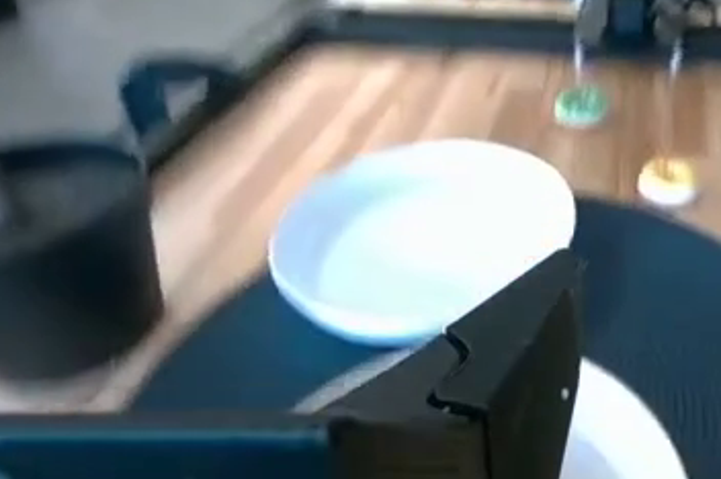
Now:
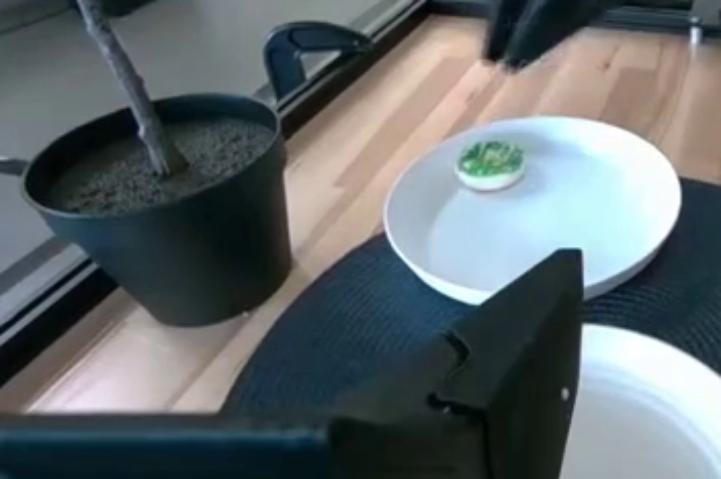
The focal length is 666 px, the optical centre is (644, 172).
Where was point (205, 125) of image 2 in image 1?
[56, 171]
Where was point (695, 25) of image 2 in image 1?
[578, 45]
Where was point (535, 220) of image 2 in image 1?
[428, 245]
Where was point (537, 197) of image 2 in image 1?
[429, 222]
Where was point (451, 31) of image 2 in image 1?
[331, 59]
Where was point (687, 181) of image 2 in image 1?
[578, 195]
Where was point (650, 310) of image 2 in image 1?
hidden
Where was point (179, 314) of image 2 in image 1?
[33, 368]
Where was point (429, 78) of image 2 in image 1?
[307, 109]
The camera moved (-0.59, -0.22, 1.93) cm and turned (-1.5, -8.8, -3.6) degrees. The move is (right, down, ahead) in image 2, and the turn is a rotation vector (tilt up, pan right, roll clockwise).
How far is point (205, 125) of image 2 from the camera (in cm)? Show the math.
Same point in image 1: (56, 171)
Lens distortion: too large to triangulate
Estimated depth ≈ 39.9 cm
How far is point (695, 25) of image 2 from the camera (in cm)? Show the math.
Same point in image 1: (578, 45)
Lens distortion: small
Without the rotation = (578, 45) rotated by (1.5, 8.8, 3.6) degrees = (689, 26)
Disparity in x = 689 − 695 = -6 px, too small to triangulate
Estimated depth ≈ 72.3 cm
